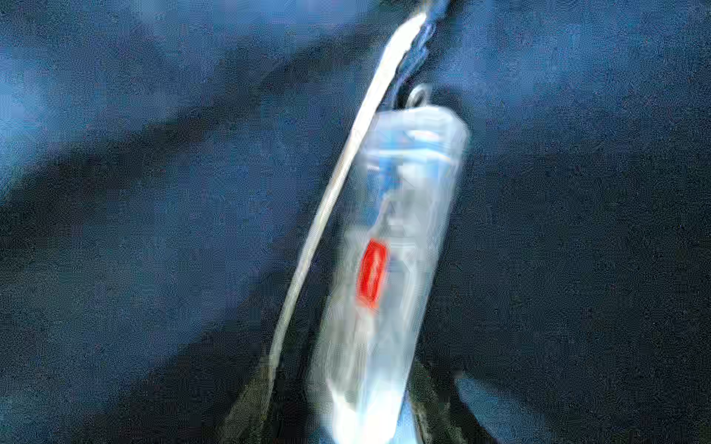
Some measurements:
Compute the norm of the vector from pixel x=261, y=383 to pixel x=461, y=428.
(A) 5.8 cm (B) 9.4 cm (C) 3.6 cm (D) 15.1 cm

A

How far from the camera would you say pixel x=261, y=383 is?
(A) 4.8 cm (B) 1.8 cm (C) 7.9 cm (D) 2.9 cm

C

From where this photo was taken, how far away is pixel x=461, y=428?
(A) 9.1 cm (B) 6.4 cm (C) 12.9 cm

B

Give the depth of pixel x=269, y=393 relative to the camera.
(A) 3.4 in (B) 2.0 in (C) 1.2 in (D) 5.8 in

A

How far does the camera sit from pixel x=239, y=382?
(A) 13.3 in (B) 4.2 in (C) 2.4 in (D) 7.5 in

B

